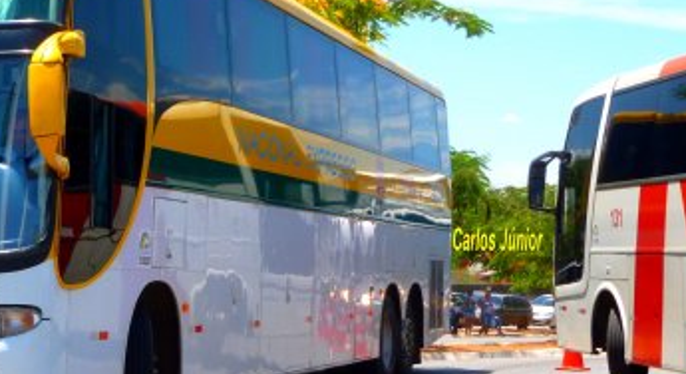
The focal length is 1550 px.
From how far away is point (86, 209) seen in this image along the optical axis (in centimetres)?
997

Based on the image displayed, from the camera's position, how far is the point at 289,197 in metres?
14.9

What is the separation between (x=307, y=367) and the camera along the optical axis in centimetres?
1568

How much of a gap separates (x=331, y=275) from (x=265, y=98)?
3004 millimetres

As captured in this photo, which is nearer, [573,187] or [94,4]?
[94,4]

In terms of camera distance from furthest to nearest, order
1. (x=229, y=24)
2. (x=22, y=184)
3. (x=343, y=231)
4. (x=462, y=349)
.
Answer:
(x=462, y=349)
(x=343, y=231)
(x=229, y=24)
(x=22, y=184)

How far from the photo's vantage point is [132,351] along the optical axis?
1095 cm

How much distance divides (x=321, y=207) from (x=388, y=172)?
11.6 ft

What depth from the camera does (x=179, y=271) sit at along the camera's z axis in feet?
38.7

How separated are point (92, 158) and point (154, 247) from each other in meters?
1.34

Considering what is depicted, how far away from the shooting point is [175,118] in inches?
459

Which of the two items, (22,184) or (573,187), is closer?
(22,184)

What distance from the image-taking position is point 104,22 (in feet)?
34.0

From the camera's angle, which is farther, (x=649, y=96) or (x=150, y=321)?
(x=649, y=96)

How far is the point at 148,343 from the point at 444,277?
12685 mm

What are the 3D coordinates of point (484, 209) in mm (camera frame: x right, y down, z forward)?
(5508, 890, 61242)

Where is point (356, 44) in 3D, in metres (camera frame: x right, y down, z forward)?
(0.17, -1.69, 18.49)

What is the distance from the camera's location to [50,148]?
29.4 ft

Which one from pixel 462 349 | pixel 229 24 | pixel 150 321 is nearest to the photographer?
pixel 150 321

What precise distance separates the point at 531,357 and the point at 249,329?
21569 mm

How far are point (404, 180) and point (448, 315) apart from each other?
3.95 meters

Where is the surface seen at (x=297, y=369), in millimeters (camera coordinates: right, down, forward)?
(-451, 1790, 15305)

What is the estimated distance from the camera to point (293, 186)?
1506 cm
